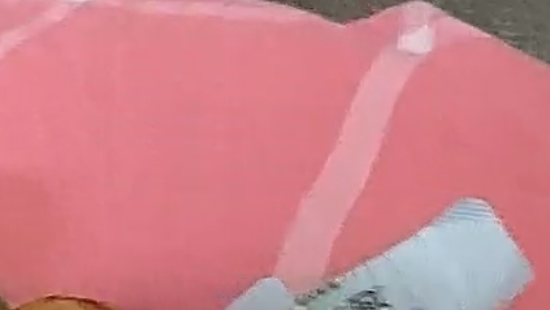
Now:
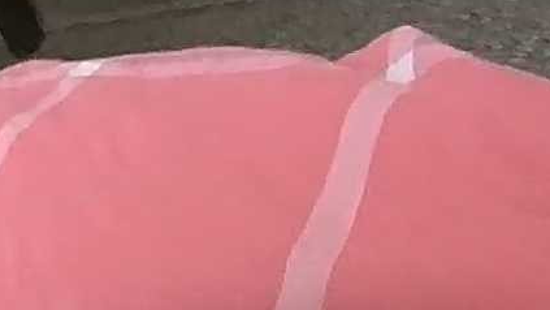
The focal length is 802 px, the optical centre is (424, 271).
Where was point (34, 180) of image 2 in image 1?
[17, 99]
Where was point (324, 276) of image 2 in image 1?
[326, 234]
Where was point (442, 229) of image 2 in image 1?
[450, 203]
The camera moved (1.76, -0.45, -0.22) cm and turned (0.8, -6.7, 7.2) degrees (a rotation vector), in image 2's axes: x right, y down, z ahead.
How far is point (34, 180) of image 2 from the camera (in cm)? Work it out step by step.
Same point in image 1: (17, 99)
Lens distortion: too large to triangulate
Depth by eye ≈ 18.6 cm
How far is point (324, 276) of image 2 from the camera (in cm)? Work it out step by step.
Same point in image 1: (326, 234)
Lens distortion: small
With the camera's turn undone = (326, 234) rotated by (-0.8, 6.7, -7.2) degrees = (417, 252)
Disparity in x = 417 − 324 = 93 px
Pixels from centre = 417 − 424 = -7 px
Depth = (focal length × move right − pixels from centre × move ahead) ÷ disparity = (802 × 1.76 − (-7) × (-0.22)) ÷ 93 = (1411.52 − 1.54) ÷ 93 = 1409.98 ÷ 93 = 15.2 cm
